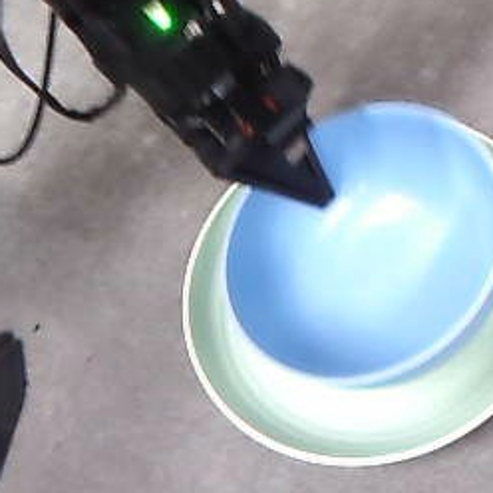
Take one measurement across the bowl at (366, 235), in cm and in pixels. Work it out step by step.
Actual size: about 14.3 cm
Edge pixels: (267, 352), (481, 144)
Size in pixels = sqrt((481 - 267)^2 + (352 - 144)^2) = 298 px
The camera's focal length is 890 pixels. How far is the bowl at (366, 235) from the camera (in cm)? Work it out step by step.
Depth = focal length * actual size / size in pixels = 890 * 14.3 / 298 = 42.7 cm
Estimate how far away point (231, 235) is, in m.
0.45
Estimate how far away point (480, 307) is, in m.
0.39
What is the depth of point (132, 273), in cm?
52.1
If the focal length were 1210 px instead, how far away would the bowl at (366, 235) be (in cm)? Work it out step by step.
Depth = focal length * actual size / size in pixels = 1210 * 14.3 / 298 = 58.1 cm
